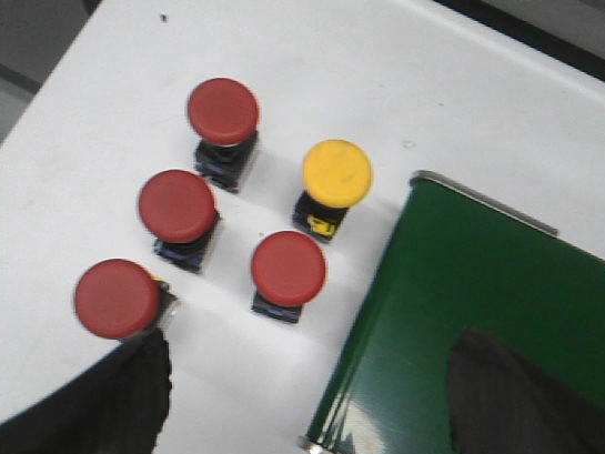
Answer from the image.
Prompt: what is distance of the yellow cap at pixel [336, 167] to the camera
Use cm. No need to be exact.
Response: 29cm.

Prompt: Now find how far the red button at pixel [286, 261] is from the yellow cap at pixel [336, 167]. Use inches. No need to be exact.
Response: 2in.

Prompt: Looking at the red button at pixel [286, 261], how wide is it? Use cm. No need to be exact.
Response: 4cm.

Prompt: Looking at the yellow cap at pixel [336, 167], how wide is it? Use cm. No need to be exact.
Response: 4cm.

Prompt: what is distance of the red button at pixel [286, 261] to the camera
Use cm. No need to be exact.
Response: 27cm.

